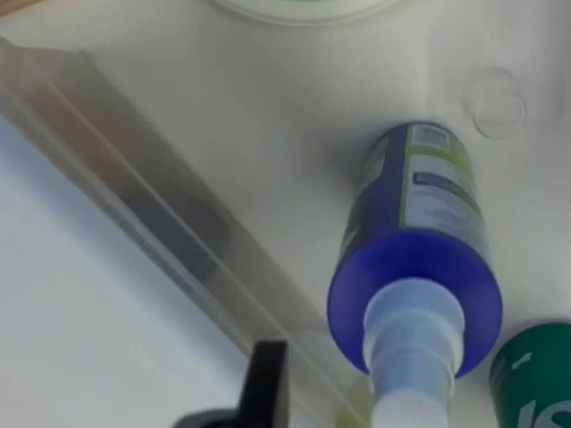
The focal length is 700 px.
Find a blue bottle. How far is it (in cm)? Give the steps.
Location: (415, 296)
Edge pixels: (328, 308), (491, 270)
Size in pixels = √((491 - 328)² + (308 - 270)²) = 167 px
Real size ≈ 4.7 cm
Distance from the camera = focal length · real size / size in pixels = 700 · 4.7 / 167 = 19.7 cm
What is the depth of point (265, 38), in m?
0.309
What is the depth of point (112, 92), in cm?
32.4
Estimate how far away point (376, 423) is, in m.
0.158
